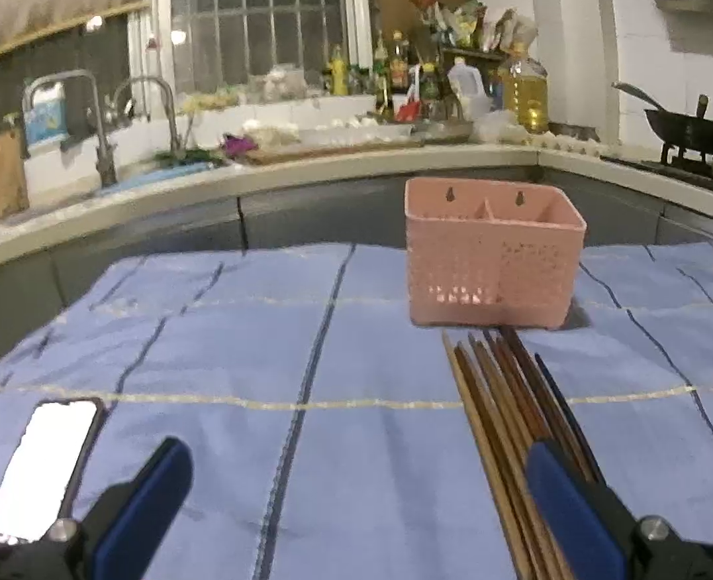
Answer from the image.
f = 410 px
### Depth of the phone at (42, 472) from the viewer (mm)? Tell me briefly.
Depth: 207 millimetres.

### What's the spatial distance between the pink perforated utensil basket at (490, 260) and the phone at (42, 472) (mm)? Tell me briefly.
396 millimetres or so.

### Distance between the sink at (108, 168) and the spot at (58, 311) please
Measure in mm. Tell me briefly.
I get 443 millimetres.

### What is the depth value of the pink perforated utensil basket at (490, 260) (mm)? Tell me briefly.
About 339 millimetres.

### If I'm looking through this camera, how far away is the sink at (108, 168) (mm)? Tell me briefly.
It's about 887 millimetres away.

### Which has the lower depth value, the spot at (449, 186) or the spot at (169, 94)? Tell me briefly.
That would be the spot at (449, 186).

